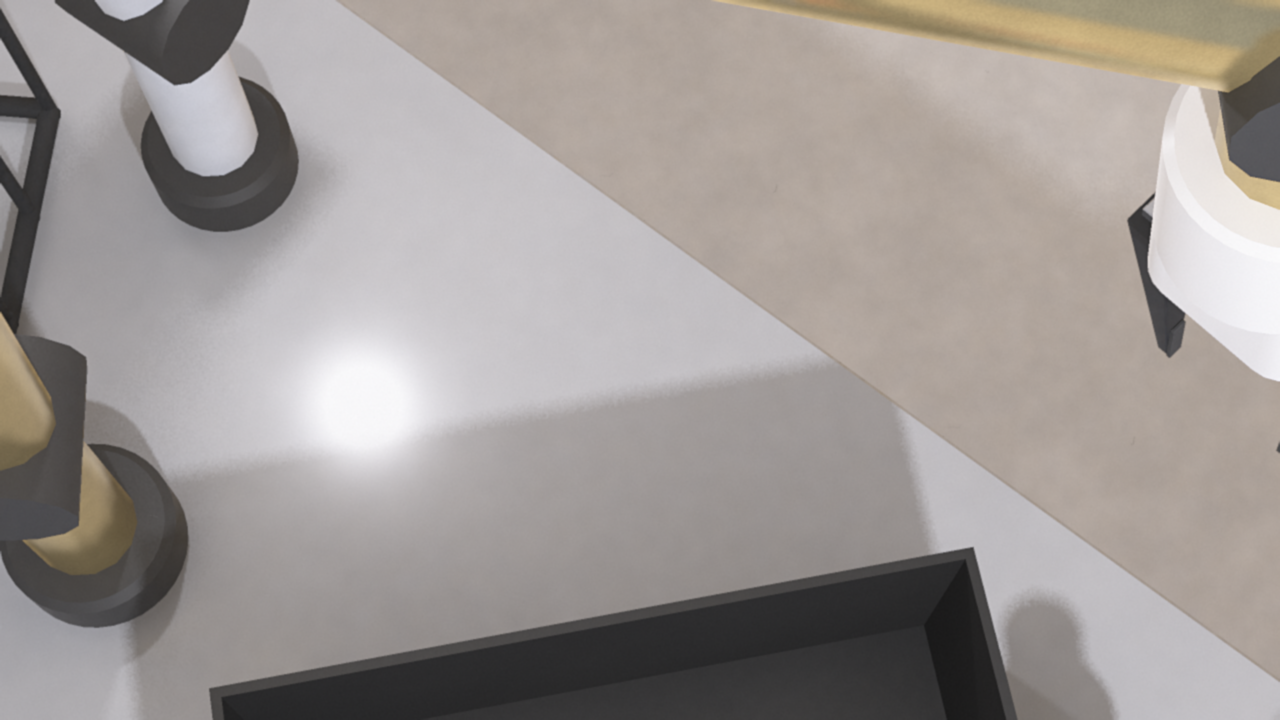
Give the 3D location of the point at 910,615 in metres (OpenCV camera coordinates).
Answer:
(0.117, 0.110, 0.865)

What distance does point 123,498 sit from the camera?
85.3cm

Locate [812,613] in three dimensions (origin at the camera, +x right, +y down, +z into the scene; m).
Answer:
(0.071, 0.104, 0.823)

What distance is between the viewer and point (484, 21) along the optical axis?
5.721 feet

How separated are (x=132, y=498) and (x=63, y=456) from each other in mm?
137

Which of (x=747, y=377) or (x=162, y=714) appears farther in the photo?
(x=747, y=377)

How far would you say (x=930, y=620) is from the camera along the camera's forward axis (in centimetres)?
87.4

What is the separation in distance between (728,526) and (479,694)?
0.141m

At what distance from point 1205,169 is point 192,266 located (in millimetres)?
539

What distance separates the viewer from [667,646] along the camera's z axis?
0.830 meters

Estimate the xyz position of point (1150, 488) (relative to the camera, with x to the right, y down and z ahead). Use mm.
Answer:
(408, 103, 1601)

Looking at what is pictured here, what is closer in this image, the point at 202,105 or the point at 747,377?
the point at 202,105

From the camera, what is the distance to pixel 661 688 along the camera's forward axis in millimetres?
881

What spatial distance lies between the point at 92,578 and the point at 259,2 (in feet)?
1.016

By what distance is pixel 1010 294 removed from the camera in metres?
1.658

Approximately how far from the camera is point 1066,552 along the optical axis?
2.974 ft

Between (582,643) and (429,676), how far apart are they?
6.3cm

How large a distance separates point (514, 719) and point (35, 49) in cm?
41.2

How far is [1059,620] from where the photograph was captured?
2.939 ft

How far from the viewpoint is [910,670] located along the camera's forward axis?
0.884 meters
